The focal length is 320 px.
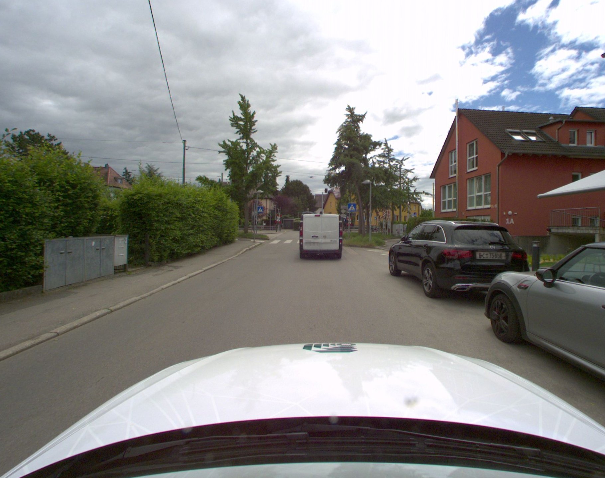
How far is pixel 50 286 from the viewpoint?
737cm

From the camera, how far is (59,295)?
23.1 feet

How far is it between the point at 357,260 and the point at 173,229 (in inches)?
293

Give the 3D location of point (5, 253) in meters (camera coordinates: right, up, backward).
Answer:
(-5.52, -0.25, -6.49)

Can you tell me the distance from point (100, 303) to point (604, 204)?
85.5 ft

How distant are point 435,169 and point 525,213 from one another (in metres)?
10.1

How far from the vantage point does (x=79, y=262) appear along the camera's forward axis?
321 inches

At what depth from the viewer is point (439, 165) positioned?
2695 centimetres

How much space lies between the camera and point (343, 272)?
393 inches

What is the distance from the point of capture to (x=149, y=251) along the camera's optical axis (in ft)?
38.1

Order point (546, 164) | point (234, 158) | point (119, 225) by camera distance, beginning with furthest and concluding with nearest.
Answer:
point (234, 158), point (546, 164), point (119, 225)

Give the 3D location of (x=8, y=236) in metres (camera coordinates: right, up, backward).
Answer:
(-5.36, 0.06, -6.34)

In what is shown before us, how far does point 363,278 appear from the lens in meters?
8.78

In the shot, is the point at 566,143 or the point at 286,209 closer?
the point at 566,143

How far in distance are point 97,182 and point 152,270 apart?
3184mm

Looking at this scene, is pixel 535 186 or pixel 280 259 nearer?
pixel 280 259

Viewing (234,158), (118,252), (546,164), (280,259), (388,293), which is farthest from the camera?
(234,158)

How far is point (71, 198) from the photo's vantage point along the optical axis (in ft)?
27.4

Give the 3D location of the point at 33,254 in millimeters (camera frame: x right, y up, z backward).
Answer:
(-5377, -281, -6926)

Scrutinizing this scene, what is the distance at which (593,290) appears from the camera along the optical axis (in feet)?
9.21

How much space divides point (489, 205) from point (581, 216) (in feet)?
17.8

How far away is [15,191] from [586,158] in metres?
26.5

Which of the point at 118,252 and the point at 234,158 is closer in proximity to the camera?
the point at 118,252
